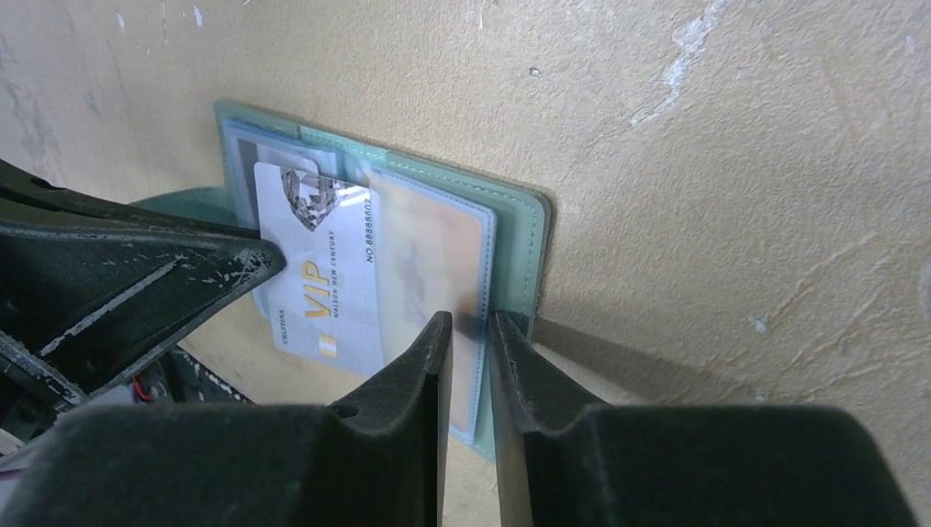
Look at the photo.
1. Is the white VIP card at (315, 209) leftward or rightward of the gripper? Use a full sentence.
Relative to the gripper, the white VIP card at (315, 209) is on the left.
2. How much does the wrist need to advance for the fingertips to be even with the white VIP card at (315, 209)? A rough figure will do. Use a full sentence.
The forward offset of the white VIP card at (315, 209) from the gripper's fingertips along the gripper's axis is 0.04 m.
